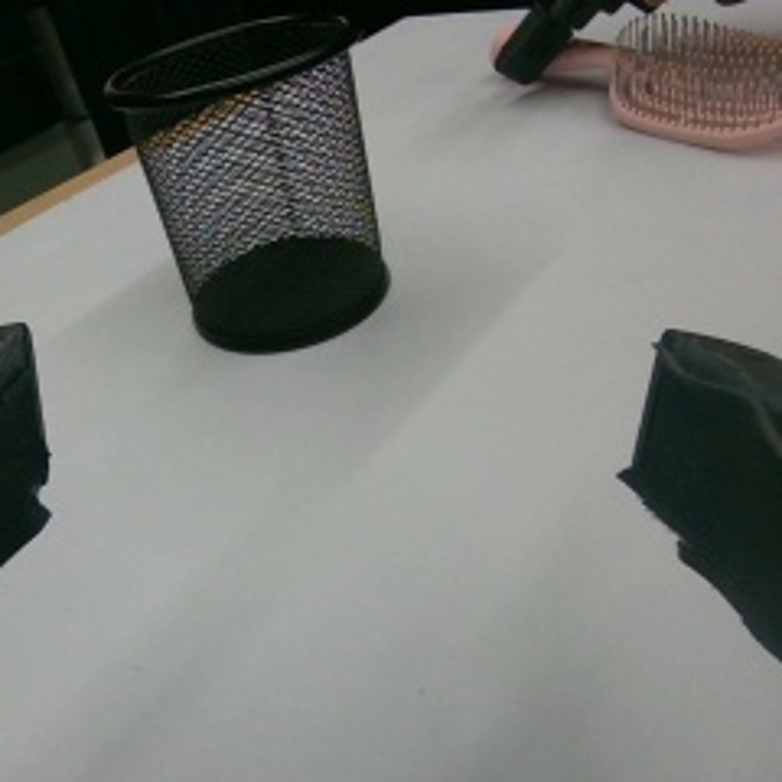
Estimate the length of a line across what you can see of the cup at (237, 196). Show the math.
Actual size ≈ 7.7 cm
Edges: (164, 226), (364, 146)
Apparent size = √((364 - 164)² + (226 - 146)²) = 215 px
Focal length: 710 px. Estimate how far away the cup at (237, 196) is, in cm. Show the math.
Depth = focal length × actual size / apparent size = 710 × 7.7 / 215 = 25.4 cm
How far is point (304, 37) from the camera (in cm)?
26.1
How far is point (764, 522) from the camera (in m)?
0.075
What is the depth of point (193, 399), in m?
0.258
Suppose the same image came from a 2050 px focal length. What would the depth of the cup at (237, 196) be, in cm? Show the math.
Depth = focal length × actual size / apparent size = 2050 × 7.7 / 215 = 73.4 cm
